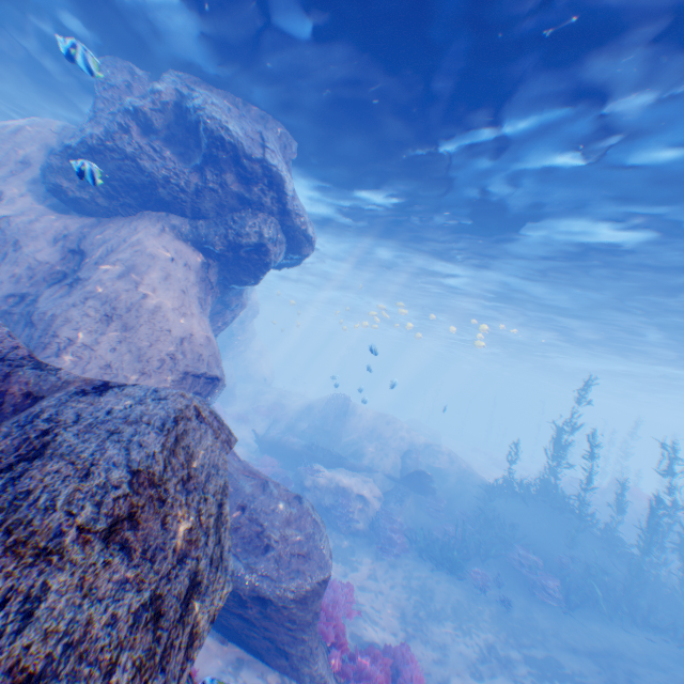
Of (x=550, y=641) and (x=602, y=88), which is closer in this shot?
(x=602, y=88)

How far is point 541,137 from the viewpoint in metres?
8.29

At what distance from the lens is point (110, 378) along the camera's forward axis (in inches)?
275

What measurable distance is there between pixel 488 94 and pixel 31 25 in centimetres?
1228

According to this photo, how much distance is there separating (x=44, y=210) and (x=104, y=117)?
2906 millimetres

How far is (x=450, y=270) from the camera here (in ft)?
62.5

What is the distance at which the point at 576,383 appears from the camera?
167ft

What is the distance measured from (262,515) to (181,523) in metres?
4.95

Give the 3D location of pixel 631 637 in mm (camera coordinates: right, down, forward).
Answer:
(9536, 9748, 11281)

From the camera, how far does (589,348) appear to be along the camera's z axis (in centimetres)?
2791

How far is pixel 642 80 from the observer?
6359 millimetres

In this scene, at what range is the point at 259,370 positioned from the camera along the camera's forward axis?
37.3 meters

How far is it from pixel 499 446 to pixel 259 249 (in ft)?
176

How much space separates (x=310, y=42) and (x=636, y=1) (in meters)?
5.83

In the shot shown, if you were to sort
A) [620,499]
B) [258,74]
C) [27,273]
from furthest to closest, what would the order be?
[620,499] → [258,74] → [27,273]

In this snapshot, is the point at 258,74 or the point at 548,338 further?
the point at 548,338

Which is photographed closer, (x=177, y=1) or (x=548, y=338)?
(x=177, y=1)

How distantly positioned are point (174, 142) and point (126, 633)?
10.4 meters

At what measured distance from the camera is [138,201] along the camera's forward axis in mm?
9234

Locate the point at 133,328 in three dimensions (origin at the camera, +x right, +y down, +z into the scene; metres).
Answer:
(-4.63, -0.30, 7.57)

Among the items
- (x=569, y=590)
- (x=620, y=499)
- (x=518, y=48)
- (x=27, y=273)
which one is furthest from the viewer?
(x=620, y=499)

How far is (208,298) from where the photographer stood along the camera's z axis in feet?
33.3

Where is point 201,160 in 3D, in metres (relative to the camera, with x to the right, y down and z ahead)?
(-3.69, -4.75, 8.97)
